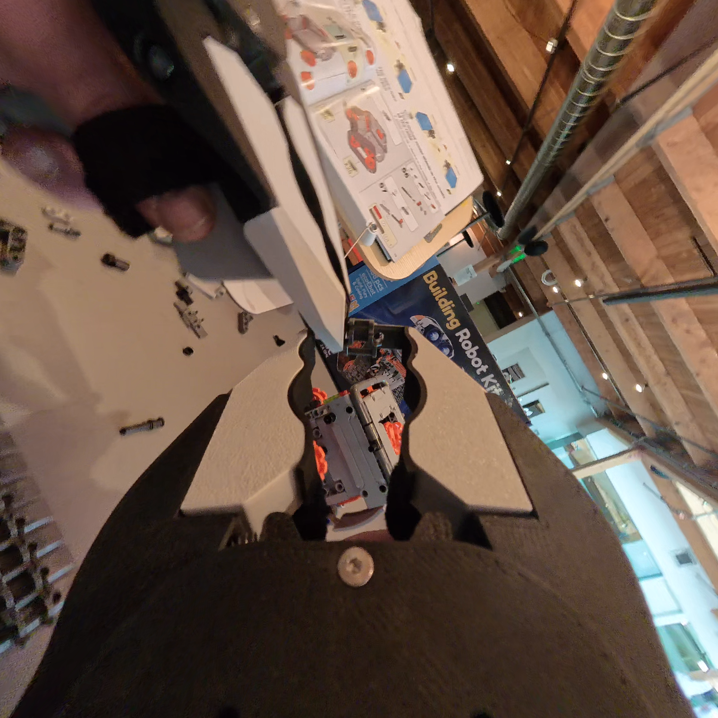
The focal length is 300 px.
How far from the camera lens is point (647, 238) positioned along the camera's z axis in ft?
11.978

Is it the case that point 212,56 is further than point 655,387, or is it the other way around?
point 655,387

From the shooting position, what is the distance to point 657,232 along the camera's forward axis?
3.476 metres

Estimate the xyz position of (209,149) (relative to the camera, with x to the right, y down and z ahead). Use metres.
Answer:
(-0.042, -0.059, 0.084)

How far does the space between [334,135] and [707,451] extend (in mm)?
6021

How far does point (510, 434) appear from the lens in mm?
79

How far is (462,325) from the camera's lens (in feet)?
1.403

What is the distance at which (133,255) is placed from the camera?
0.261m

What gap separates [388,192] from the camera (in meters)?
0.373

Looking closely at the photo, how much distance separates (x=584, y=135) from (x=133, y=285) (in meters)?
4.621

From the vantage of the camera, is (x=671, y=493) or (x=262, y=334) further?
(x=671, y=493)

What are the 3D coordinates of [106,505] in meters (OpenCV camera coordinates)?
(-0.137, 0.080, 0.164)

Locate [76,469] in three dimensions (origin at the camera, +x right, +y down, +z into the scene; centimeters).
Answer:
(-15.0, 5.8, 16.0)

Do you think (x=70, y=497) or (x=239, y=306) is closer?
(x=70, y=497)

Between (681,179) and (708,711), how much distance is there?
6248 mm

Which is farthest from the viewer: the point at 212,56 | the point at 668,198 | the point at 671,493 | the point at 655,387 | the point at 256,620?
the point at 671,493

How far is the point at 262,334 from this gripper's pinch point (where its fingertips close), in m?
0.252

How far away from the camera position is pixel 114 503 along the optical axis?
0.167 m

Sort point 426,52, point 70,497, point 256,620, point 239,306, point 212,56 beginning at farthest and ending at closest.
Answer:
point 426,52
point 239,306
point 70,497
point 212,56
point 256,620

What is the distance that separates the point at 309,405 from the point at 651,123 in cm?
370.7

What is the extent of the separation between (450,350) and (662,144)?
12.302ft

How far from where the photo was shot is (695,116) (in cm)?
246.0

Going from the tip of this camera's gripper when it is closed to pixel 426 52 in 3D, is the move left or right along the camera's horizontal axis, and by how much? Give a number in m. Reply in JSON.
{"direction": "right", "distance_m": 0.095}

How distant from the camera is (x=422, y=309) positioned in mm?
441

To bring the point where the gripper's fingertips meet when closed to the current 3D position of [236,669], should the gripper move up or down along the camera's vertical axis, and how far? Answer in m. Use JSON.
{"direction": "down", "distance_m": 0.055}

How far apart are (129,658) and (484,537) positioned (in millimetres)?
58

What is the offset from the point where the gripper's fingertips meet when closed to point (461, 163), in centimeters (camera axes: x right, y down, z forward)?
(15.3, -27.8, 29.9)
